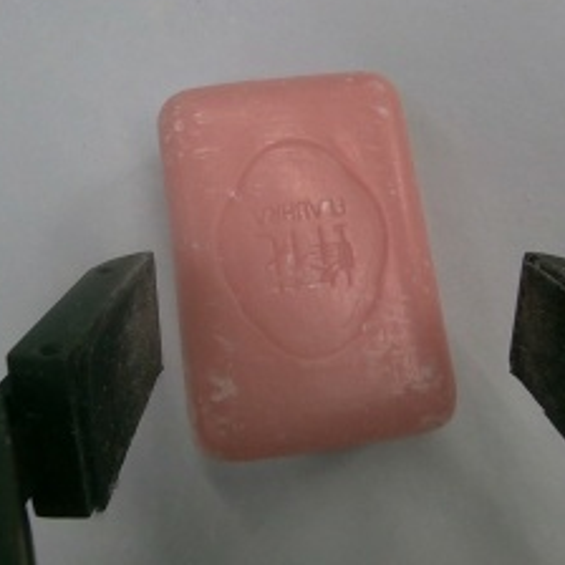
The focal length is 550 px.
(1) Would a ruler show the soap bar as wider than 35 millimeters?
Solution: yes
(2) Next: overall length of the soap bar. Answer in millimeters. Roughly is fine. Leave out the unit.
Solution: 72
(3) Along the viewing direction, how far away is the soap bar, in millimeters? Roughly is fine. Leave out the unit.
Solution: 101
